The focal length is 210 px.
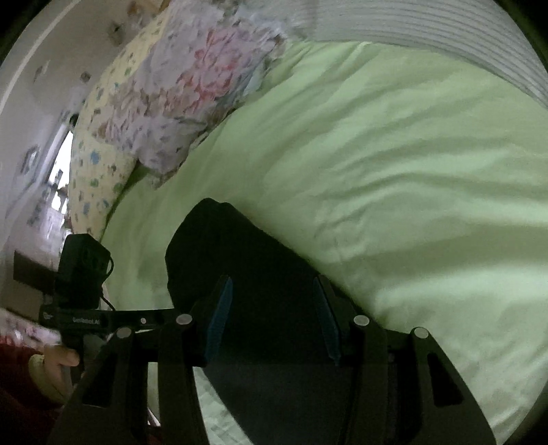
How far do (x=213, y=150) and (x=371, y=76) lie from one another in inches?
9.33

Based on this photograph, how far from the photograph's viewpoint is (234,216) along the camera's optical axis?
20.1 centimetres

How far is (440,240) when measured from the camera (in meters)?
0.12

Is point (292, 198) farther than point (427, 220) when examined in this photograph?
Yes

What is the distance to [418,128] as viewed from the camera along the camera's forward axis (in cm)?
14.0

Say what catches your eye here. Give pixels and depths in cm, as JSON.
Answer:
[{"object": "floral pillow", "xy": [192, 85], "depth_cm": 28.6}, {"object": "bed", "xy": [393, 164], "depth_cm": 15.2}]

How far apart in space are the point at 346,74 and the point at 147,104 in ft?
1.11

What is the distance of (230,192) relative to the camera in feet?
0.82

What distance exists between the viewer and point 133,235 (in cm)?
34.9

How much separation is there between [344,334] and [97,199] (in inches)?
20.46

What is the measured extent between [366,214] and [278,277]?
0.09 metres

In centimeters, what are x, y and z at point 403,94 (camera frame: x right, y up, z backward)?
(13.0, 13.4, -14.9)

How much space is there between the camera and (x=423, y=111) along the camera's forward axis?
0.448 feet

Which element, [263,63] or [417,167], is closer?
[417,167]

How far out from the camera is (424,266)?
0.400 feet

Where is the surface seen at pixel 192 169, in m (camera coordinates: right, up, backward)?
(-0.127, 0.092, -0.306)

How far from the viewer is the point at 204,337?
0.07m

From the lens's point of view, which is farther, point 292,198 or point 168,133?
point 168,133
